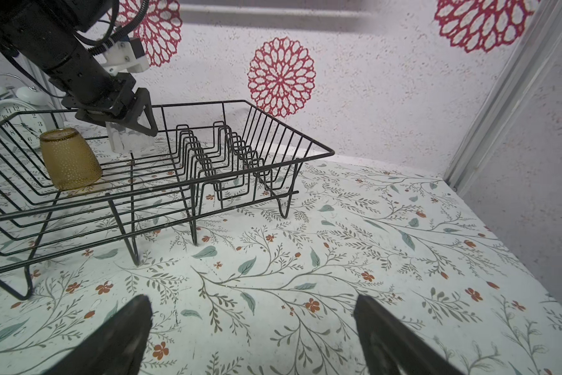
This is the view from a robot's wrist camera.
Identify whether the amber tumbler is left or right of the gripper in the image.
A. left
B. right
A. left
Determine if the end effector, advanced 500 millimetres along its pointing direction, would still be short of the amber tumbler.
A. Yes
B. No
B. No
